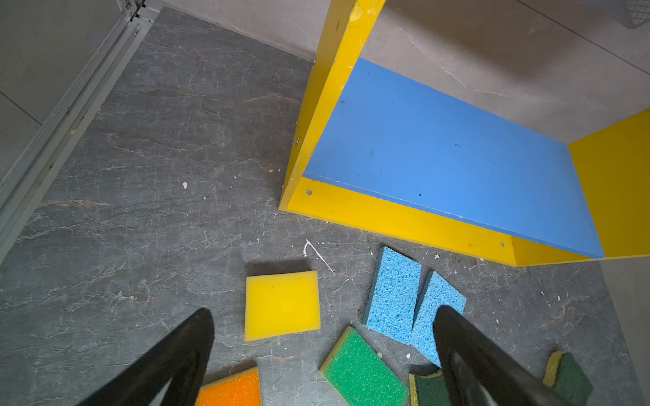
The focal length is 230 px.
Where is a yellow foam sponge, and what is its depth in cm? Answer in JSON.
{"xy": [283, 305], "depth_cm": 30.2}
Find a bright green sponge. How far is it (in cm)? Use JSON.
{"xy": [355, 371], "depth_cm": 31.1}
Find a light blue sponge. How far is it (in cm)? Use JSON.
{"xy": [393, 291], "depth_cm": 37.1}
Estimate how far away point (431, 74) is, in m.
0.536
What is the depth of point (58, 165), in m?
0.306
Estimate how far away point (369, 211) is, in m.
0.411
